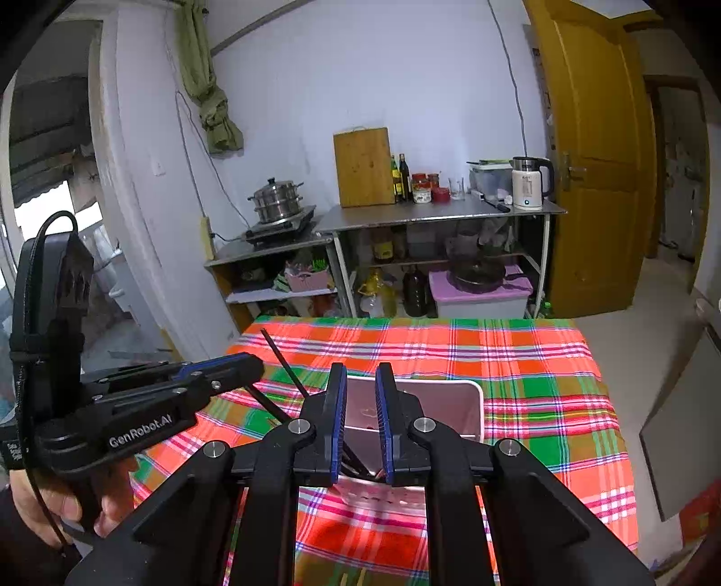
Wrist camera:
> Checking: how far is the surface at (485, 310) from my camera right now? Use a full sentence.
Looking through the camera, the surface at (485, 310) is about 1.28 metres away.
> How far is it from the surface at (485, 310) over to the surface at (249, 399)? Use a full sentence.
The straight-line distance between the surface at (485, 310) and the surface at (249, 399) is 1.18 metres.
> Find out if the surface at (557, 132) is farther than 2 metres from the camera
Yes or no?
no
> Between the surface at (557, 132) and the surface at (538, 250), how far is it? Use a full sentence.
The distance of the surface at (538, 250) from the surface at (557, 132) is about 0.64 metres.
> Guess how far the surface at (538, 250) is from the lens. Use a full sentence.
The z-distance from the camera to the surface at (538, 250) is 1.23 metres.
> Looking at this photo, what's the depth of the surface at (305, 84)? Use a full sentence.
Looking through the camera, the surface at (305, 84) is about 1.22 metres away.
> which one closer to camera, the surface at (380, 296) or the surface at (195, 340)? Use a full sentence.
Between the surface at (380, 296) and the surface at (195, 340), the lens is nearest to the surface at (195, 340).
